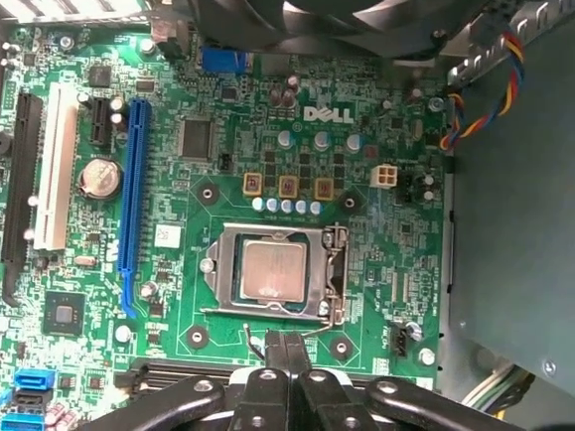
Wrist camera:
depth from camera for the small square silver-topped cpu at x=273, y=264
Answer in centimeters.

about 19.9 cm

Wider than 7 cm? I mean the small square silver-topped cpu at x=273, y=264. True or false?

false

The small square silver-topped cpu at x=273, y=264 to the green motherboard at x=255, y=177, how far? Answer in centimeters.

about 4.5 cm

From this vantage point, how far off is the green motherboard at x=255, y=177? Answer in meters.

about 0.202 m

